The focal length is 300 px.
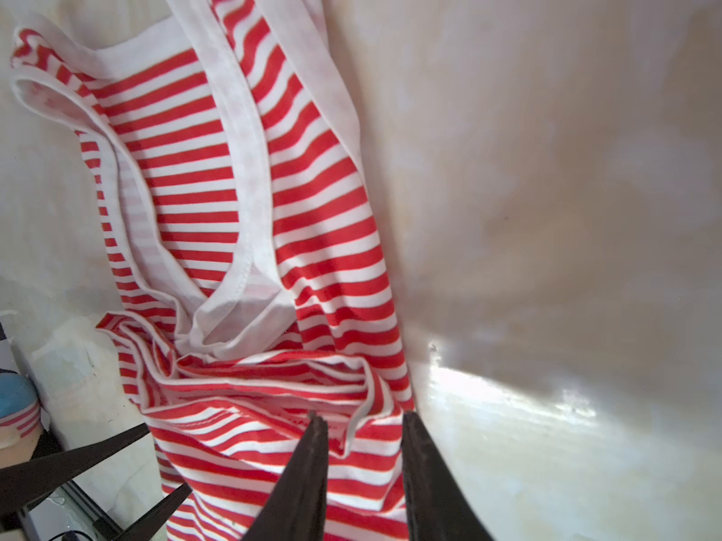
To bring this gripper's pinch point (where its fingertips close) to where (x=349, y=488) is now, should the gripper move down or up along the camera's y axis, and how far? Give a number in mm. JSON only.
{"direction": "down", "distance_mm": 35}

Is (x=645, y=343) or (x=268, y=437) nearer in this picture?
(x=645, y=343)

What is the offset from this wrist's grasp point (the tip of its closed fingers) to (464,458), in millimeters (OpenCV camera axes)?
(39, 20, 21)

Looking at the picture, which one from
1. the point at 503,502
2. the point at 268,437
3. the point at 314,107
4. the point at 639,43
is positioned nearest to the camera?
the point at 639,43

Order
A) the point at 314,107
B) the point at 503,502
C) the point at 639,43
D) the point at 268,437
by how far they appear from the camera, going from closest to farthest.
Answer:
1. the point at 639,43
2. the point at 314,107
3. the point at 503,502
4. the point at 268,437

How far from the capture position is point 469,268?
0.096 meters

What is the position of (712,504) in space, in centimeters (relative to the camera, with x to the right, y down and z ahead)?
(9.4, 5.8, 8.3)

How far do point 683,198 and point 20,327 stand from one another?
23.84 inches

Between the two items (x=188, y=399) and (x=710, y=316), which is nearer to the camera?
(x=710, y=316)

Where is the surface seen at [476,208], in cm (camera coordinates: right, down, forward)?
(3.5, -1.8, 9.0)

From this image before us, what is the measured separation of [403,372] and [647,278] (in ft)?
0.246

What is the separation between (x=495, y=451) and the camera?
11.0 centimetres

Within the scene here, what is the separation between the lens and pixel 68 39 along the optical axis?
155mm

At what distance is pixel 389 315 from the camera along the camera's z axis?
0.357ft

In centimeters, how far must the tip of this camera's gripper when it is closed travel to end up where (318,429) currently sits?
1.5

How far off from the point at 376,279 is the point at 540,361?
0.185 feet

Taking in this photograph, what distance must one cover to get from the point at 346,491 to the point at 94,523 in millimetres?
523

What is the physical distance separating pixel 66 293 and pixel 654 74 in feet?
1.310

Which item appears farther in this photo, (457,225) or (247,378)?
(247,378)

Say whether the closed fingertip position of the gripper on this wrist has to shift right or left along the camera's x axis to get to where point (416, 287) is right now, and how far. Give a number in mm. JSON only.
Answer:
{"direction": "right", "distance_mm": 19}

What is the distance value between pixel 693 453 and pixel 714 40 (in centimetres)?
9.3

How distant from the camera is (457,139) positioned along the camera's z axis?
87 mm

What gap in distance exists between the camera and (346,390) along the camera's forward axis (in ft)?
0.387

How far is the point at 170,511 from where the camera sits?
0.200m

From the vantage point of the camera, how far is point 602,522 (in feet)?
0.323

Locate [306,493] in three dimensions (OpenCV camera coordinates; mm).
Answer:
(-12, 45, 67)

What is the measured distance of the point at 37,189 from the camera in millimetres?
249
